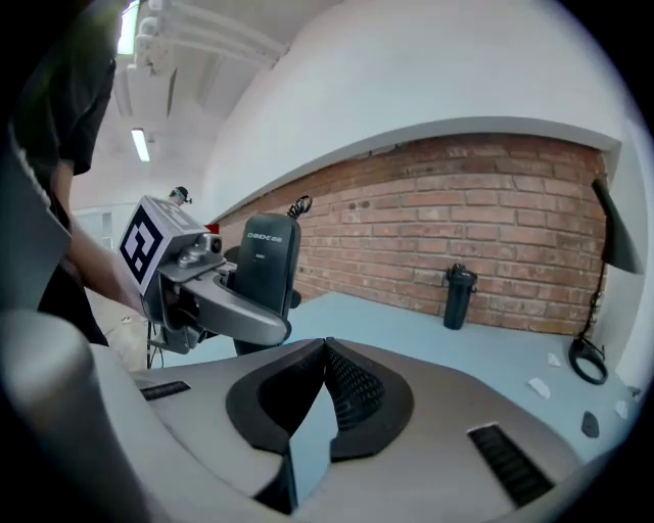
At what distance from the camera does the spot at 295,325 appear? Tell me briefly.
Roughly 0.49 metres from the viewpoint.
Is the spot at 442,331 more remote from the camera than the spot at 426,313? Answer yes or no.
no
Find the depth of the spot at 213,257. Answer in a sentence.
I'd say 0.15 metres.
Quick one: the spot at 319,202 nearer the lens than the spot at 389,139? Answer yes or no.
no
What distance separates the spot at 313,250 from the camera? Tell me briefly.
Estimated at 0.88 metres.
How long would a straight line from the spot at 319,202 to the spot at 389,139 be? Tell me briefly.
Around 0.47 metres.
